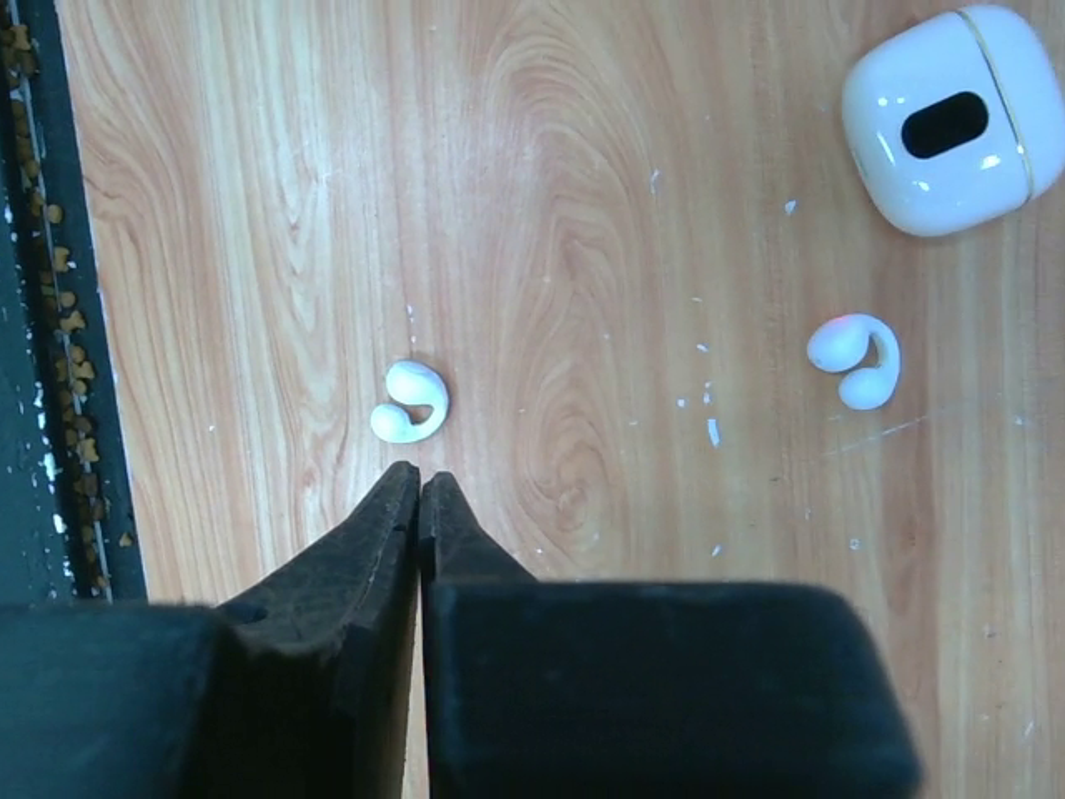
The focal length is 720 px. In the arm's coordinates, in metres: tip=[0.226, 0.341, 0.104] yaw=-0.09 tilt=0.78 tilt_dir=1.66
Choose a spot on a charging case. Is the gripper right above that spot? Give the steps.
Charging case: pixel (952, 95)
Spot straight below the gripper: (483, 419)
Offset right in the picture ≈ 0.123 m
Offset up in the picture ≈ 0.087 m
Picture right, in the arm's axes = (cos(yaw), sin(yaw)) = (cos(-0.09), sin(-0.09)) = (0.996, -0.090)
Picture up, in the arm's axes = (-sin(yaw), cos(yaw)) = (0.090, 0.996)
Move = offset right · picture right + offset up · picture up = 0.123 · (0.996, -0.090) + 0.087 · (0.090, 0.996) = (0.130, 0.076) m
Target = tip + move = (0.226, 0.341) + (0.130, 0.076) = (0.356, 0.417) m
Distance to move = √(0.130² + 0.076²) = 0.151 m
Lined up (within 0.02 m)? 0.151 ≥ 0.02, so no
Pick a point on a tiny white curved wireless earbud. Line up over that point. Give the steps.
Tiny white curved wireless earbud: pixel (413, 383)
Spot straight below the gripper: (483, 419)
Offset right in the picture ≈ -0.022 m
Offset up in the picture ≈ 0.012 m
Picture right, in the arm's axes = (cos(yaw), sin(yaw)) = (cos(-0.09), sin(-0.09)) = (0.996, -0.090)
Picture up, in the arm's axes = (-sin(yaw), cos(yaw)) = (0.090, 0.996)
Move = offset right · picture right + offset up · picture up = -0.022 · (0.996, -0.090) + 0.012 · (0.090, 0.996) = (-0.021, 0.014) m
Target = tip + move = (0.226, 0.341) + (-0.021, 0.014) = (0.205, 0.355) m
Distance to move = √((-0.021)² + 0.014²) = 0.025 m
Lined up before the move (within 0.02 m)? 0.025 ≥ 0.02, so no
